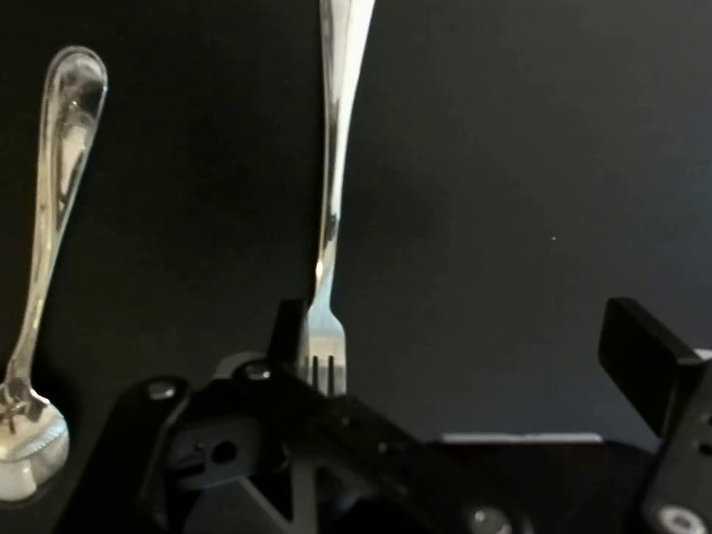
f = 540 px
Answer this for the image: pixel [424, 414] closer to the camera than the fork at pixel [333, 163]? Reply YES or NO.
NO
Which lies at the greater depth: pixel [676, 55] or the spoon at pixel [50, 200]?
pixel [676, 55]
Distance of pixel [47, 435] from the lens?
7.9 in
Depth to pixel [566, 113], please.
8.6 in
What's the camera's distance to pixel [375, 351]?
9.0 in
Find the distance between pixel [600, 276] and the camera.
9.6 in
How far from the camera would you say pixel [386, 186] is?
8.2 in
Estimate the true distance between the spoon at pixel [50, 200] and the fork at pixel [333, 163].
3.8 in
